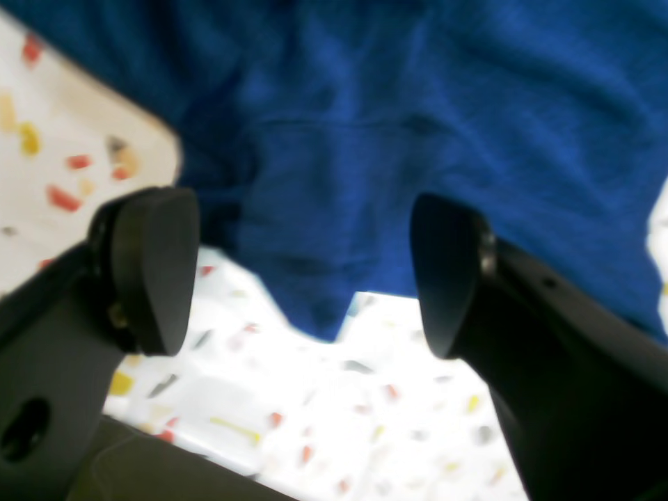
In this picture, how far from the camera is the surface at x=204, y=371?
[a] 10.2cm
[b] 18.2cm
[c] 32.6cm
=> [b]
Can you tell me which is farther away, the surface at x=378, y=216 or the surface at x=548, y=367?
[a] the surface at x=378, y=216
[b] the surface at x=548, y=367
=> [a]
Say the depth of the surface at x=531, y=161.
[a] 7.3cm
[b] 16.0cm
=> [b]
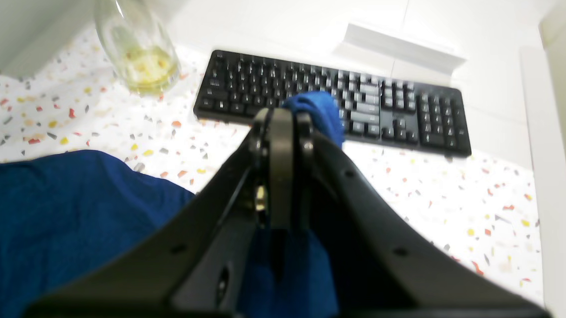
In this picture, how far from the camera is the keyboard located at x=365, y=108?
[a] 44.7cm
[b] 20.4cm
=> [a]
Can you tell me which is farther away, the surface at x=418, y=9 or the surface at x=199, y=267?
[a] the surface at x=418, y=9
[b] the surface at x=199, y=267
=> [a]
Say the depth of the surface at x=79, y=111.
[a] 23.6cm
[b] 42.3cm
=> [b]
